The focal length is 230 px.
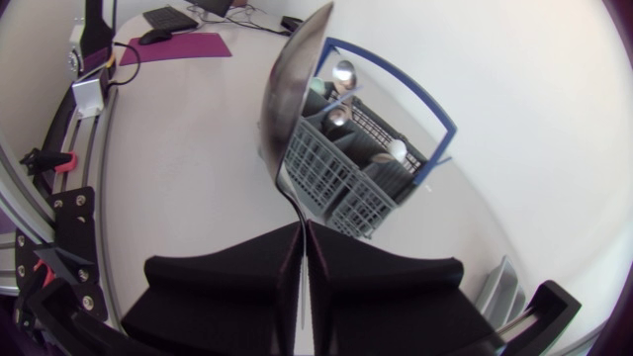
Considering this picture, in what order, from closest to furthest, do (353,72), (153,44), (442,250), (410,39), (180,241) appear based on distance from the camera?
(180,241) → (353,72) → (442,250) → (153,44) → (410,39)

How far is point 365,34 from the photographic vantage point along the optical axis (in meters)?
0.84

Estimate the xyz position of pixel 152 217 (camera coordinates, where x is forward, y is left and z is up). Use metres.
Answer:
(0.234, 0.198, -0.065)

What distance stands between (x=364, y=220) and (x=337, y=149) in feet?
0.28

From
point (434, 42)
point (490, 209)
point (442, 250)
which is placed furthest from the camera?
point (434, 42)

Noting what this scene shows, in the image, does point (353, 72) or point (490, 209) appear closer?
point (353, 72)

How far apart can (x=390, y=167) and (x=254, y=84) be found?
1.311 ft

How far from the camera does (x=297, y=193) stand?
333mm

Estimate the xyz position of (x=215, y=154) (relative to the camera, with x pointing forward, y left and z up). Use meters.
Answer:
(0.339, 0.148, 0.019)

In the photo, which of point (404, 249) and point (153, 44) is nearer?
point (404, 249)

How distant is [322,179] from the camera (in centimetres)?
28.1

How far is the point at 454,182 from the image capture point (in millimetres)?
564

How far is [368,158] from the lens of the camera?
11.43 inches

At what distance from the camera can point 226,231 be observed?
0.865 ft

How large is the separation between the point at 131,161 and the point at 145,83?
0.800 ft

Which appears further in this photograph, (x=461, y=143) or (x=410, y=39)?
(x=410, y=39)

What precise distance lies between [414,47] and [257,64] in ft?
1.87

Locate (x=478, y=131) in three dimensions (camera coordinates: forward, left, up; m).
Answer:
(0.570, -0.553, 0.116)

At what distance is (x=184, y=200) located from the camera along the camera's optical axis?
10.57 inches

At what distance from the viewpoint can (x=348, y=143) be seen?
0.31 meters

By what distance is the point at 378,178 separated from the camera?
27.6 centimetres

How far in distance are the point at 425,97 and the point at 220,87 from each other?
42.9cm

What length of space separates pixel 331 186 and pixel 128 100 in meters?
0.44
